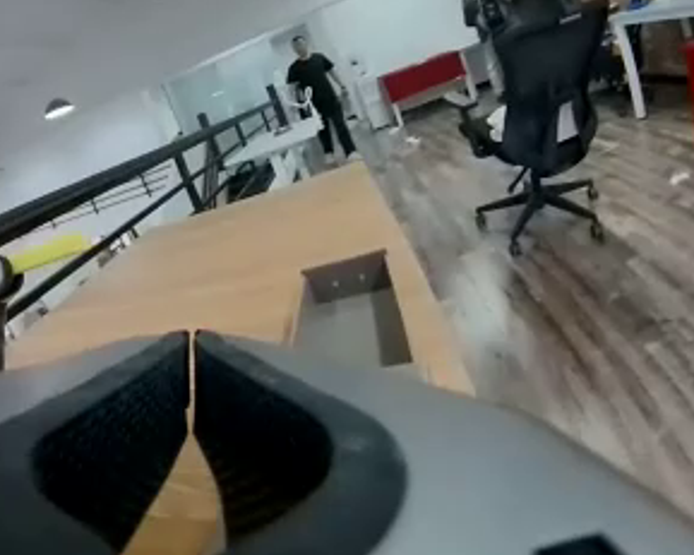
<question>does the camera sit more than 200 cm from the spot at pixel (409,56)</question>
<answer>yes</answer>
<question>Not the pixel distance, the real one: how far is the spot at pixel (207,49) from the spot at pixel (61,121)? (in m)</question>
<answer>About 2.726 m apart.</answer>
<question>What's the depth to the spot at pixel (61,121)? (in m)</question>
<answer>Around 4.033 m.</answer>
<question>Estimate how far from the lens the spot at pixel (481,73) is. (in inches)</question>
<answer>Depth: 204.2 in.</answer>
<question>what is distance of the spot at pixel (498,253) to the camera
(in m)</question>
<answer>That's 1.894 m.</answer>
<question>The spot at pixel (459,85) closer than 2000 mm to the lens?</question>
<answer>no</answer>
